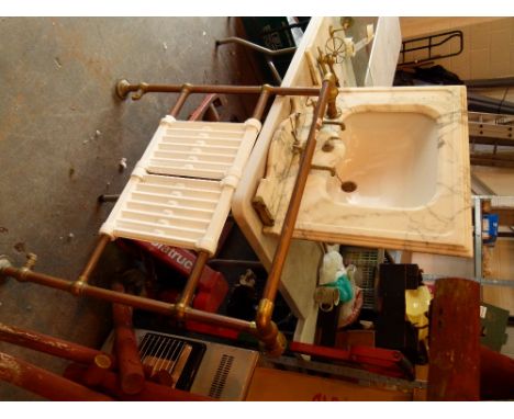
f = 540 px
Q: What does the rusty metal pipe @ (290,223) measure lengthwise (mm)?
A: 604mm or so.
Q: So how far is the rusty metal pipe @ (290,223) from the brass pipe joint @ (268,329) (mm)?
A: They're about 245mm apart.
Q: What's the distance from my viewpoint to the brass pipe joint @ (268,329) (mm)?
A: Close to 1108mm.
Q: What is the length of the brass pipe joint @ (268,329) at its widest or tallest, whichever is longer (mm)?
A: Somewhere around 118mm.
